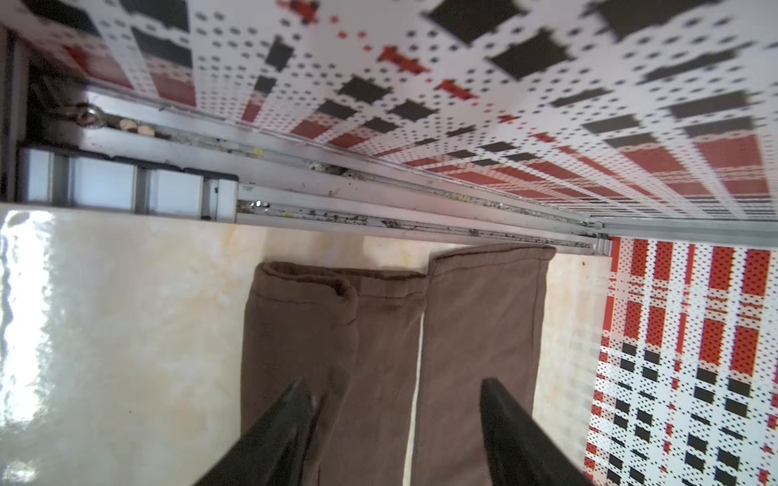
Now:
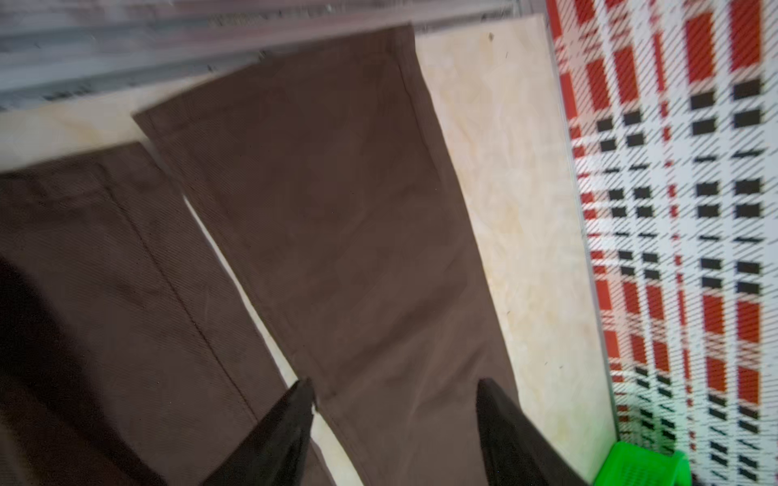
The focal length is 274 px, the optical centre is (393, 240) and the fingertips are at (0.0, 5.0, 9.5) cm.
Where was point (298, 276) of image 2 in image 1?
[444, 387]
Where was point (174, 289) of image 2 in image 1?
[396, 369]
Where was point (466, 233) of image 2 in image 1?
[531, 394]
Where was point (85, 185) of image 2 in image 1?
[399, 292]
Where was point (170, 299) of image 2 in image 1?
[393, 374]
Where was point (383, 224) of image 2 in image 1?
[495, 369]
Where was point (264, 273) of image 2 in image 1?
[432, 378]
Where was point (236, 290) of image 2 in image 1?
[415, 383]
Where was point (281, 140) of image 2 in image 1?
[474, 295]
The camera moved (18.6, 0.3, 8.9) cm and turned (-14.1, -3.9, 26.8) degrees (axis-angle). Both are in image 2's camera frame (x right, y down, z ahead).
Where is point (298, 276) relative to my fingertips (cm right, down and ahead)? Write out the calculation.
In image 1: (444, 387)
Lens distortion: small
Corrected for the turn = (444, 387) rotated by (14.1, 3.9, -26.8) degrees = (501, 274)
Shift in x = 501 − 298 = 203 px
Pixels from centre = 501 − 393 = 108 px
Depth = (focal length × move right − pixels from centre × move ahead) ÷ shift = (274 × 18.6 − 108 × 8.9) ÷ 203 = (5096.4 − 961.2) ÷ 203 = 4135.2 ÷ 203 = 20.4 cm
Right of the camera = (x − centre x) × depth ÷ focal length = (298 − 393) × 20.4 ÷ 274 = -7.1 cm
Down from the camera = (y − centre y) × depth ÷ focal length = (276 − 240) × 20.4 ÷ 274 = 2.7 cm
Offset = (right, down, depth) − fingertips = (-7.1, 2.7, 20.4) − (0.0, 5.0, 9.5) = (-7.1, -2.3, 10.9) cm
Between the fingers? no
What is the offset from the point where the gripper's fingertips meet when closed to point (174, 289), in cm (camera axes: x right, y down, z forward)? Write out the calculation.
In image 1: (396, 369)
Lens distortion: small
Corrected for the turn = (396, 369) rotated by (14.1, 3.9, -26.8) degrees = (452, 279)
Shift in x = 452 − 174 = 278 px
Pixels from centre = 452 − 393 = 59 px
Depth = (focal length × move right − pixels from centre × move ahead) ÷ shift = (274 × 18.6 − 59 × 8.9) ÷ 278 = (5096.4 − 525.1) ÷ 278 = 4571.3 ÷ 278 = 16.4 cm
Right of the camera ≈ -13.2 cm
Down from the camera ≈ 2.8 cm
Offset = (right, down, depth) − fingertips = (-13.2, 2.8, 16.4) − (0.0, 5.0, 9.5) = (-13.2, -2.2, 6.9) cm
Between the fingers? no
